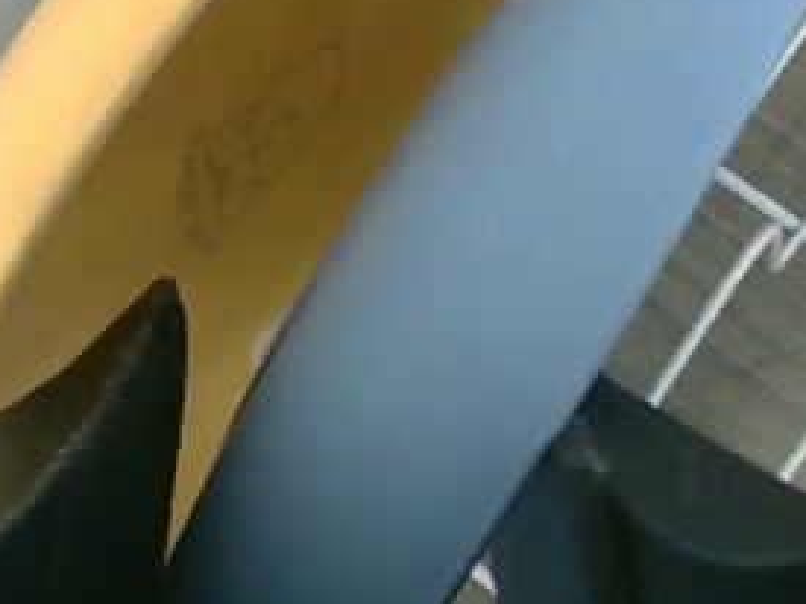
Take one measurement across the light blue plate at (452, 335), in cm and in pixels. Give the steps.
Physical span ~ 2.5 cm
Edges: (371, 194), (612, 345)
Span in the image = sqrt((612 - 371)**2 + (345 - 194)**2) = 284 px
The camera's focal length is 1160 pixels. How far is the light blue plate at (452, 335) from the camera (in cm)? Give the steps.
Depth = focal length * physical span / span in the image = 1160 * 2.5 / 284 = 10.2 cm
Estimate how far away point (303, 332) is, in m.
0.10
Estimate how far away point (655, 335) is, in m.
0.29
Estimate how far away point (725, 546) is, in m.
0.07
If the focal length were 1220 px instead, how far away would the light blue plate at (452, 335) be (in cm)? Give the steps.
Depth = focal length * physical span / span in the image = 1220 * 2.5 / 284 = 10.7 cm
